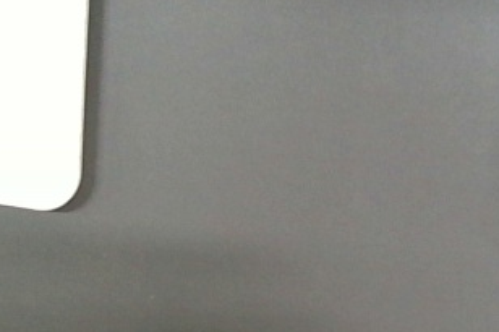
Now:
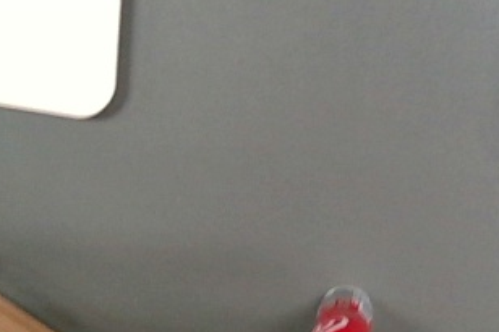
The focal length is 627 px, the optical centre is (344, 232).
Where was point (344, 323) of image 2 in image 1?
out of view
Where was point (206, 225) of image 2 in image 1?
[183, 324]
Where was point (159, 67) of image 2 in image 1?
[128, 155]
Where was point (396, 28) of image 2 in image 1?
[385, 111]
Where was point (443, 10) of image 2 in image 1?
[436, 91]
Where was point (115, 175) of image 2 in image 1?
[83, 271]
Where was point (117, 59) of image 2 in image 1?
[82, 147]
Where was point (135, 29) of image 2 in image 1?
[101, 116]
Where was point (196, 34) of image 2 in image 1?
[168, 120]
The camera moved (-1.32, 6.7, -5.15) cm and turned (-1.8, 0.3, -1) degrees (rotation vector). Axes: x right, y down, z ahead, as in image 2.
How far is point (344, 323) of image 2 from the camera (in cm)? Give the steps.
Match in image 1: out of view, so can't triangulate
Estimated depth ≈ 51.7 cm
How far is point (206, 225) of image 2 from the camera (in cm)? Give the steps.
Match in image 1: (183, 324)
Lens distortion: small
Corrected for the turn = (183, 324) rotated by (1.8, -0.3, 1) degrees = (179, 301)
Shift in y = 301 - 225 = 76 px
Pixels from centre = 301 - 232 = 69 px
Depth = (focal length * move down - pixels from centre * move ahead) / shift = (627 * 6.7 - 69 * (-5.15)) / 76 = (4200.9 - (-355.35)) / 76 = 4556.25 / 76 = 60.0 cm
